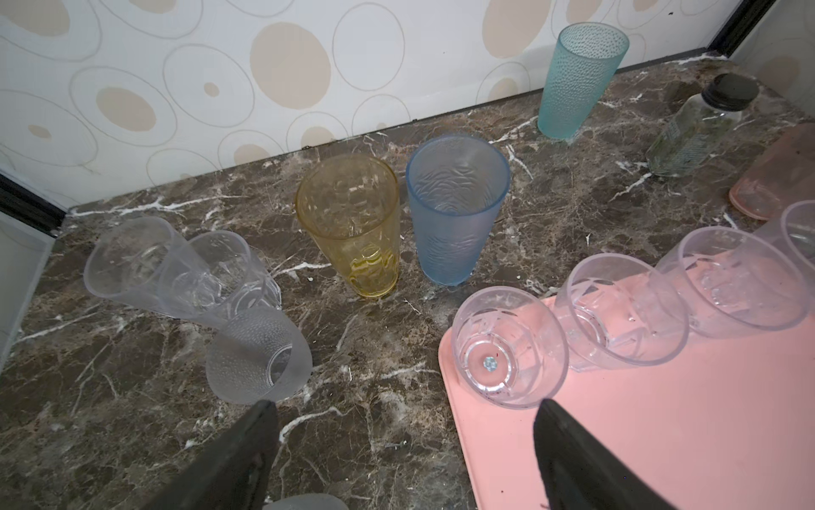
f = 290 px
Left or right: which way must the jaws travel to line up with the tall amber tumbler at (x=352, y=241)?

left

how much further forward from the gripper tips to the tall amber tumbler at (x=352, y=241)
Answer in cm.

13.5

